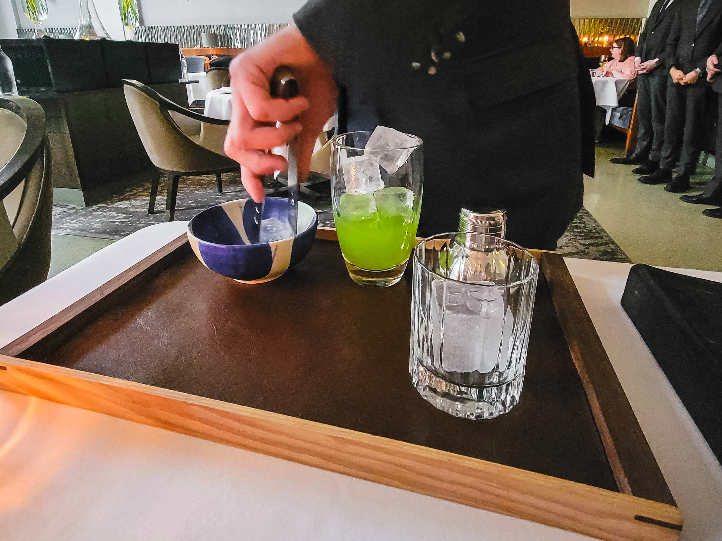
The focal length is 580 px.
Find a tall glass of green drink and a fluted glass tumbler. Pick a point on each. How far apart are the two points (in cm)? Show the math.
Tall glass of green drink: pixel (377, 201), depth ≈ 46.2 cm
Fluted glass tumbler: pixel (471, 322), depth ≈ 33.5 cm
Gap in the image plane ≈ 9.9 cm
Depth gap = 46.2 - 33.5 = 12.7 cm
Straight-line distance = √(gap in the image plane² + depth gap²) = √(9.9² + 12.7²) = 16.1 cm
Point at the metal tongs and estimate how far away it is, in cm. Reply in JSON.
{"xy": [282, 91], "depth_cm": 47.7}
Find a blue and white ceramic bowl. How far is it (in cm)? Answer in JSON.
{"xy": [237, 247], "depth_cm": 44.5}
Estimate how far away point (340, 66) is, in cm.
54.9
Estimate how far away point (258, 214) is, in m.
0.540
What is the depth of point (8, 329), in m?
0.435
